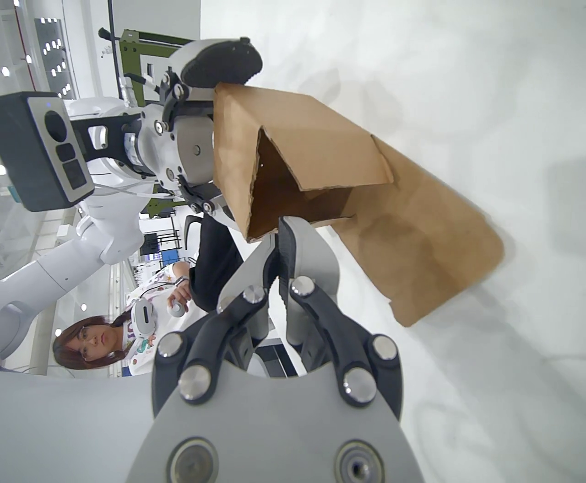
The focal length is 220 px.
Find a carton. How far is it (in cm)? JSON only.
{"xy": [285, 155], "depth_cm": 10.6}
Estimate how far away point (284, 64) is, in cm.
21.1
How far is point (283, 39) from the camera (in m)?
0.205
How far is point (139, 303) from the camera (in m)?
0.881
